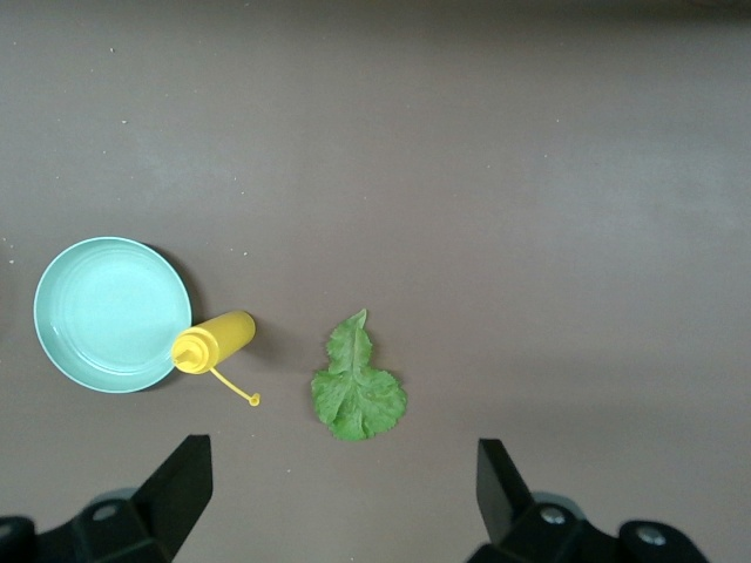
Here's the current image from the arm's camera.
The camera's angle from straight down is 5°.
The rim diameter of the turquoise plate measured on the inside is 184 millimetres.
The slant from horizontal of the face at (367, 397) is 9°.
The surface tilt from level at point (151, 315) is 3°.
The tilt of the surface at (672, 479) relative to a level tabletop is 0°.
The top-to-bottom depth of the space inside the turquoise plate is 19 millimetres.
